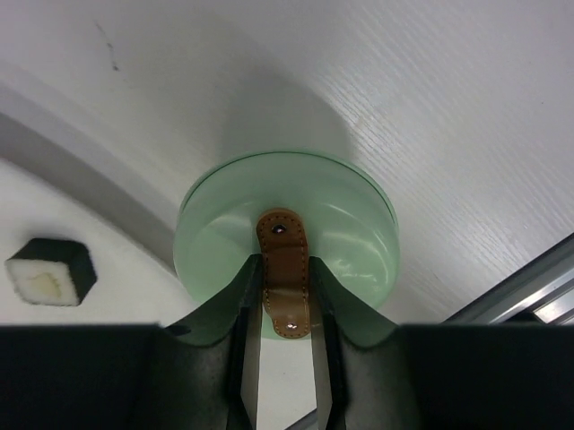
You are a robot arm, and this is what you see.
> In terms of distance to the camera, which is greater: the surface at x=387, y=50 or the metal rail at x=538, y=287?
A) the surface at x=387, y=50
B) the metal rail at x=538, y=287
B
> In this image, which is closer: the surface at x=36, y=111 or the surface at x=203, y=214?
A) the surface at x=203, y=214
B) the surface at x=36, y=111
A
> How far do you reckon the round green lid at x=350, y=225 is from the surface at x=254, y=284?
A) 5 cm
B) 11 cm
A
